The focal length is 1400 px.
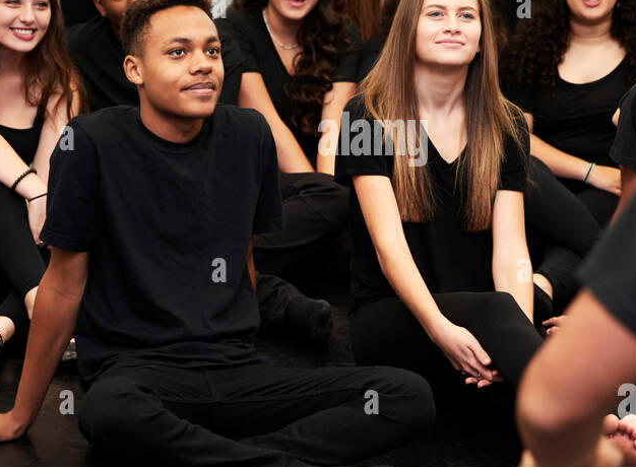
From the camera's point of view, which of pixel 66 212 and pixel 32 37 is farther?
pixel 32 37

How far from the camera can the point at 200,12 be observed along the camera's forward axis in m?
2.77

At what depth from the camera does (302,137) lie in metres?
4.20

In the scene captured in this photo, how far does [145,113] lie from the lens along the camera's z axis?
2.69 meters

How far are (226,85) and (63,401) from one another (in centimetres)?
118

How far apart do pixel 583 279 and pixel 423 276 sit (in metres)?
1.96

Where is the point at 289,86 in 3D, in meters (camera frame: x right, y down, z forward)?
(-0.09, -0.44, 4.15)

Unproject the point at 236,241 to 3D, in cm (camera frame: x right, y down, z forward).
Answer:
(-16, 1, 268)

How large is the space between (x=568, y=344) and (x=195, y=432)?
1389 millimetres

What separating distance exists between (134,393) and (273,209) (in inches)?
20.7

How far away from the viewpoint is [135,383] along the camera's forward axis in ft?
8.10

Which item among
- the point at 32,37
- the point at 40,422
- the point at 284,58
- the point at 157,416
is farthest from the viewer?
the point at 284,58

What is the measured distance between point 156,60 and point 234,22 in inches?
61.7

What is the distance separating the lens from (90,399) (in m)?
2.44

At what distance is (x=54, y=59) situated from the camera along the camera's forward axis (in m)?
3.59

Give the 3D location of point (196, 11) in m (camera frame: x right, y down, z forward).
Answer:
(-0.24, -0.44, 2.76)

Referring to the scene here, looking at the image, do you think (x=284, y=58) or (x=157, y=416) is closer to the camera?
(x=157, y=416)

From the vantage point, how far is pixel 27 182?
341 cm

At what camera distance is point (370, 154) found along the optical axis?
296cm

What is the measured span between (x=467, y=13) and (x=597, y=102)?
101 centimetres

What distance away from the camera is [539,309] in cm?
326

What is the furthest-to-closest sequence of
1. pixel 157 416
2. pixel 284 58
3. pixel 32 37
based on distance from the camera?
pixel 284 58, pixel 32 37, pixel 157 416

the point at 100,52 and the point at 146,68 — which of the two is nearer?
the point at 146,68
